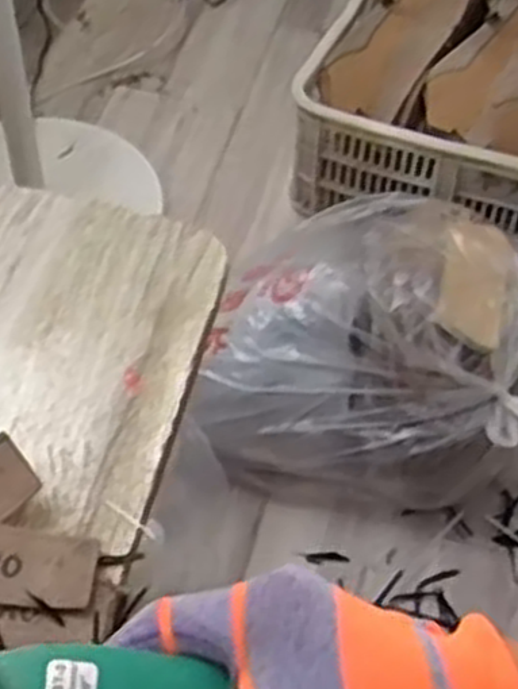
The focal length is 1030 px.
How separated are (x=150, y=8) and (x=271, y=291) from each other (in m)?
0.915

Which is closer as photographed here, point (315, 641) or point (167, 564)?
point (315, 641)

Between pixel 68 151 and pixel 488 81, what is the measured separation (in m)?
0.613

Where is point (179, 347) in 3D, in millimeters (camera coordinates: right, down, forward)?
(-49, 2, 631)

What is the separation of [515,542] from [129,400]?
690mm

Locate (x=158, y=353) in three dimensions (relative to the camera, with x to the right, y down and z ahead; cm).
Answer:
(-6.1, 0.5, 62.8)

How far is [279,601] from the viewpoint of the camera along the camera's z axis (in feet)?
1.140

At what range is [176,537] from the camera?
41.41 inches

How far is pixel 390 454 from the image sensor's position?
1.079m

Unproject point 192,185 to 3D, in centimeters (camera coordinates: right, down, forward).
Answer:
(-10.0, -24.1, 153.9)

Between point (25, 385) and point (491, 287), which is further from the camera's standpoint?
point (491, 287)

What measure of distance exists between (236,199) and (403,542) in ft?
2.036

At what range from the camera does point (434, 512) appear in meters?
1.160

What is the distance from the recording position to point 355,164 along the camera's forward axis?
4.451ft

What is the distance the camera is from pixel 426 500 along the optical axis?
3.703ft

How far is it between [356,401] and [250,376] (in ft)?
0.374

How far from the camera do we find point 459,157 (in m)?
1.268

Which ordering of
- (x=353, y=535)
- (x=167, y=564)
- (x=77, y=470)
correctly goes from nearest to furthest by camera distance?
(x=77, y=470)
(x=167, y=564)
(x=353, y=535)

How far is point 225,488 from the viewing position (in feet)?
3.707

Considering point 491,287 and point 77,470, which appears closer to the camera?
point 77,470

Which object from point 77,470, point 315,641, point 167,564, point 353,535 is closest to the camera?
point 315,641

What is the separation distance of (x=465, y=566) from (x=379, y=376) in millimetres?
251

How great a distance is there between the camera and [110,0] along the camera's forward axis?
5.831ft
